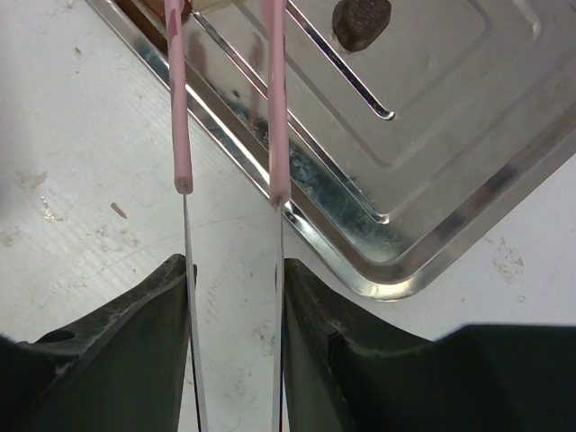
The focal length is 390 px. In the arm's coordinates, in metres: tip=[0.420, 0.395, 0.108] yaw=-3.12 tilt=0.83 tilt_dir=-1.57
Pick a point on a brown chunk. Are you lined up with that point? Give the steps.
Brown chunk: at (357, 22)
Where the gripper would land if lowered straight down: (233, 238)
Gap right in the picture ≈ 0.070 m
Gap up in the picture ≈ 0.123 m
Picture right, in the arm's axes = (cos(yaw), sin(yaw)) = (cos(-3.12), sin(-3.12)) = (-1.000, -0.022)
Picture up, in the arm's axes = (-sin(yaw), cos(yaw)) = (0.022, -1.000)
Move = gap right × picture right + gap up × picture up = 0.070 × (-1.000, -0.022) + 0.123 × (0.022, -1.000) = (-0.067, -0.125) m
Target = tip + move = (0.420, 0.395) + (-0.067, -0.125) = (0.353, 0.270) m
Length of the move = √((-0.067)² + (-0.125)²) = 0.142 m
Lined up (within 0.02 m)? 0.142 ≥ 0.02, so no
